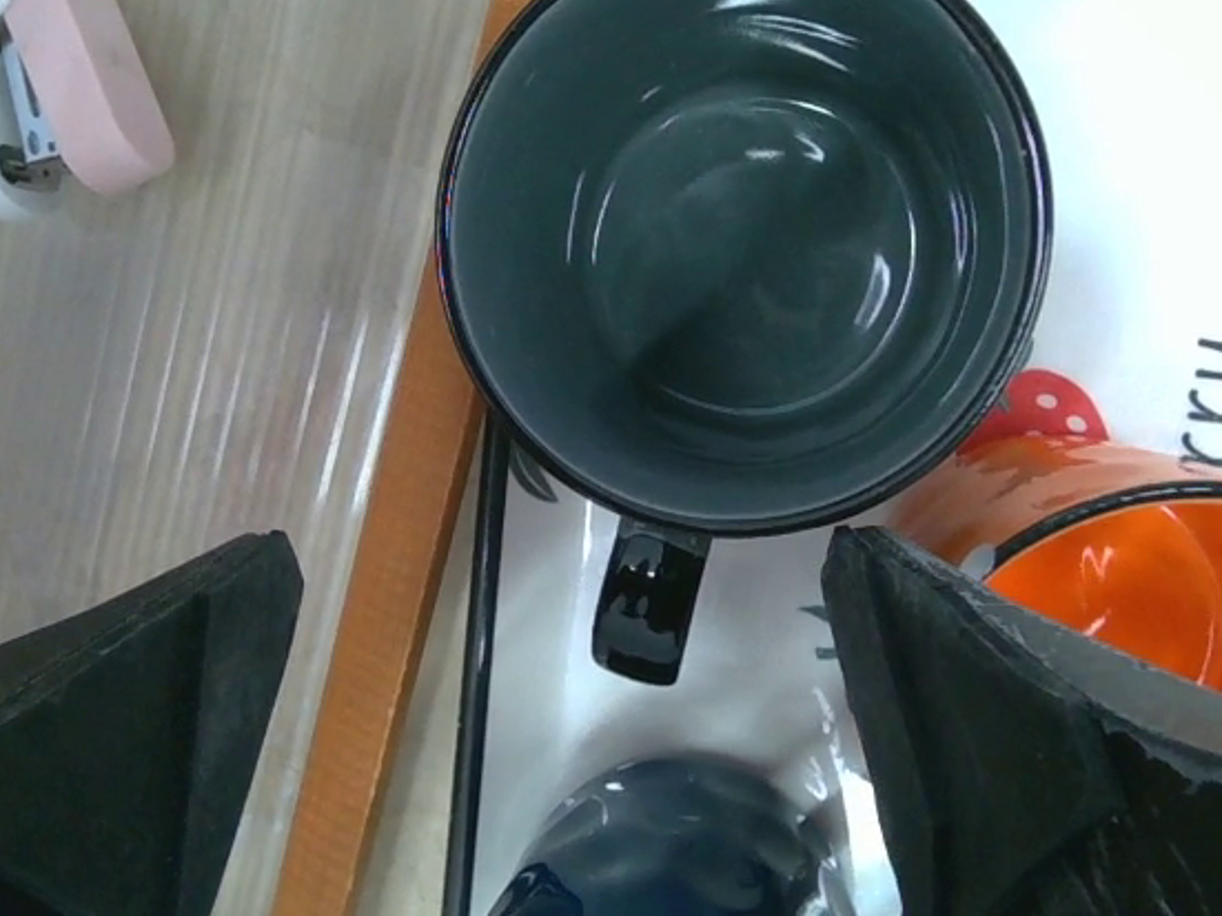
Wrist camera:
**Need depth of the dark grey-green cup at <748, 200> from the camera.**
22 cm

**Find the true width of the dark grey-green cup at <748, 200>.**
9 cm

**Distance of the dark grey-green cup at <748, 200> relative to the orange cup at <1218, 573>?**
13 cm

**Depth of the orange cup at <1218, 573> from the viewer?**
21 cm

